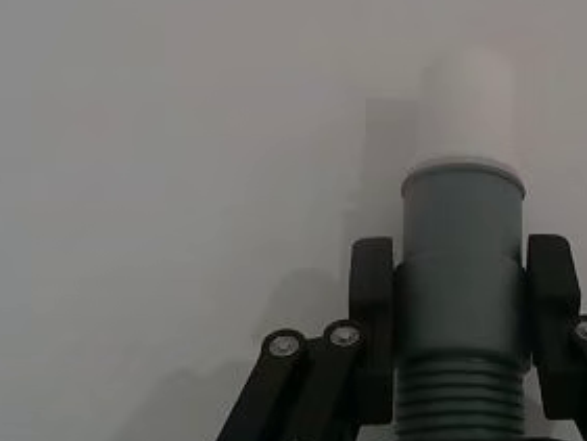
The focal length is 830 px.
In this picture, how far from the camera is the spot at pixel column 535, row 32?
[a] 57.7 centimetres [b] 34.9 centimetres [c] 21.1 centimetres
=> c
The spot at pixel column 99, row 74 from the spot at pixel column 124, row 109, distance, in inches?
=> 0.5 inches.
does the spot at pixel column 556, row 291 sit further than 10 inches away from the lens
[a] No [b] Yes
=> a
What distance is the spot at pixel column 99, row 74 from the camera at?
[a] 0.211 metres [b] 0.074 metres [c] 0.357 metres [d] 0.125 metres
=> a
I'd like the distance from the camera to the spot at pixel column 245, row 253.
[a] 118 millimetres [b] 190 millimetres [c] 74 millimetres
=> b
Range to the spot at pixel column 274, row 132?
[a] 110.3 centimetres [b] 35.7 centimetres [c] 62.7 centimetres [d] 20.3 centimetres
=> d
